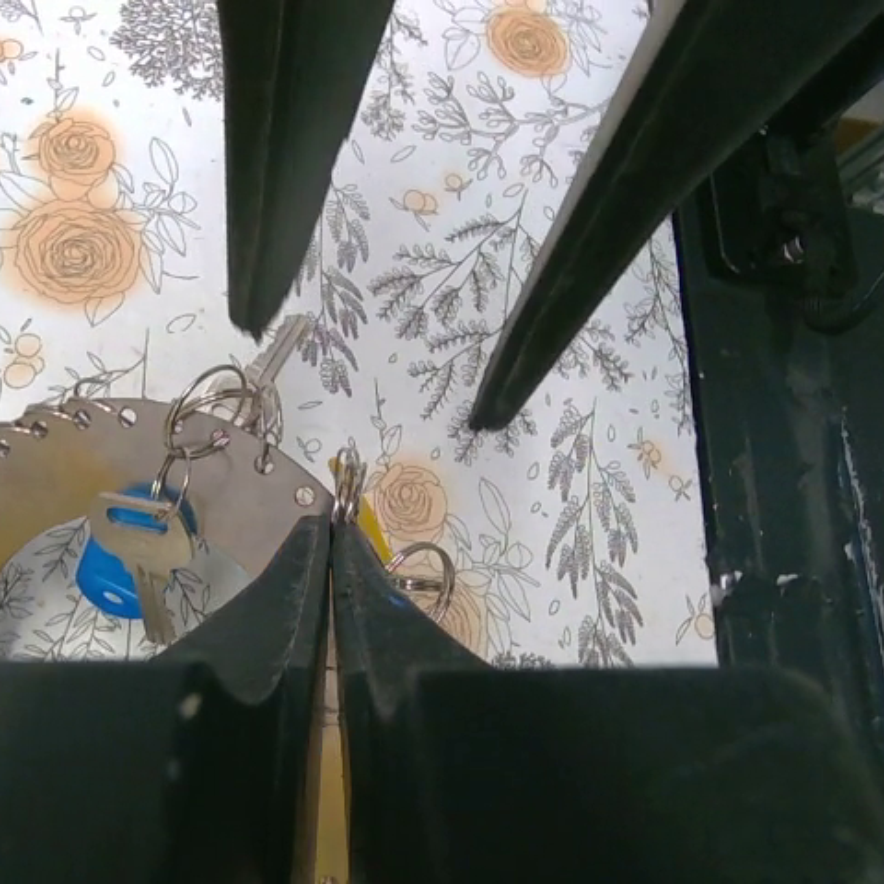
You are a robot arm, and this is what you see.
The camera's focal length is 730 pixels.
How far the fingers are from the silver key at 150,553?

0.055 meters

